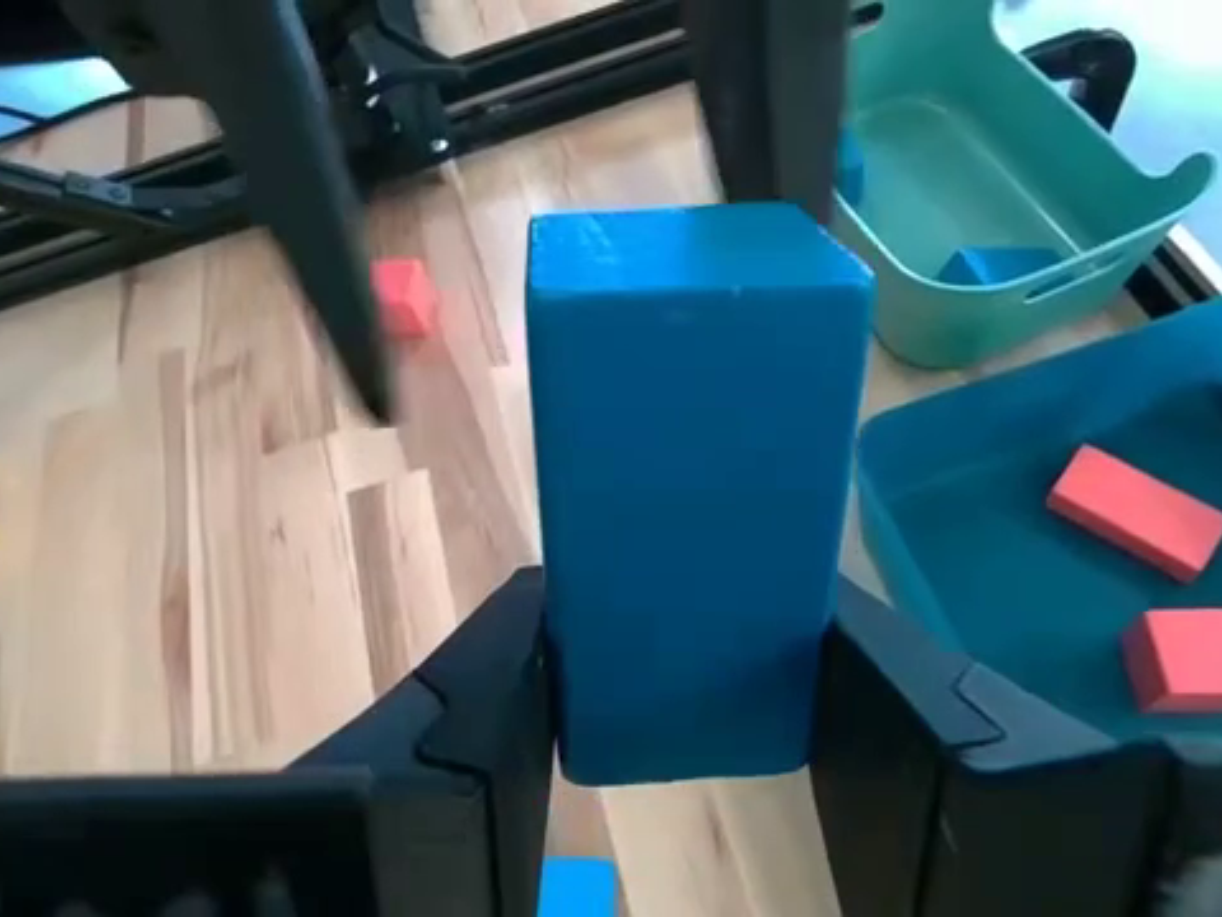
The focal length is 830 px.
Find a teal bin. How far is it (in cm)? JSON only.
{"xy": [999, 169], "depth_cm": 45.0}
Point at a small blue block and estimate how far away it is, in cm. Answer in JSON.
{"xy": [581, 880], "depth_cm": 31.4}
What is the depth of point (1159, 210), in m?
0.37
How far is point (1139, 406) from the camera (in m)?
0.37
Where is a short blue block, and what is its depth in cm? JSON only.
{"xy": [701, 304], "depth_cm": 7.0}
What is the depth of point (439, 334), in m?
0.47
